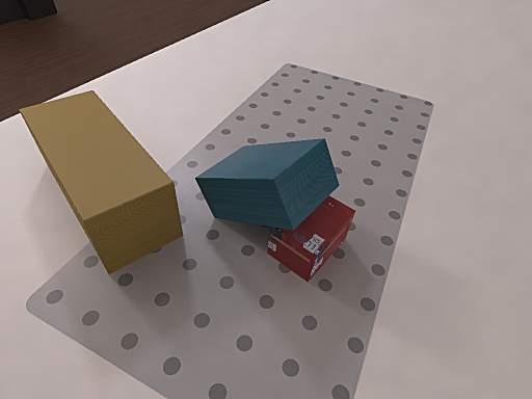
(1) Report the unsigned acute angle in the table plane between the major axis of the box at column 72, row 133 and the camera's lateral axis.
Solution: 51°
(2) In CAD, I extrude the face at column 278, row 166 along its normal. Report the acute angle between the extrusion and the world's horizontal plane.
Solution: 59°
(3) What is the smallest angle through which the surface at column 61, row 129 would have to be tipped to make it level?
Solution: 0°
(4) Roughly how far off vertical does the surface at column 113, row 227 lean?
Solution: 0°
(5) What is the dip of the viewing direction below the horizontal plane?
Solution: 46°
